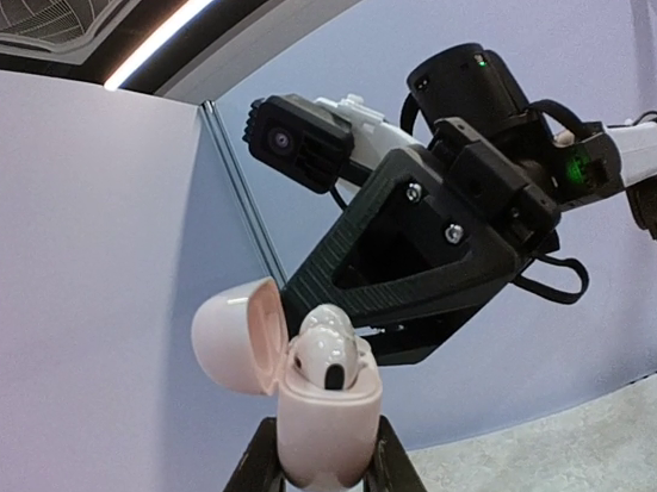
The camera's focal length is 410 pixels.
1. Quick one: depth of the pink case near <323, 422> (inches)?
Depth: 2.7 in.
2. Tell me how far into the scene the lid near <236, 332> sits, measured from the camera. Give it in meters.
It's about 0.075 m away.
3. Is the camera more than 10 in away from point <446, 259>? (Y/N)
N
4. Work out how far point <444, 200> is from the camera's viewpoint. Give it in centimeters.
Its depth is about 14.8 cm.
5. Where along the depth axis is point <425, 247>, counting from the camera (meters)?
It's about 0.153 m away.
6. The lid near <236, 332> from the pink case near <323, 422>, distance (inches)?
Around 0.9 in.
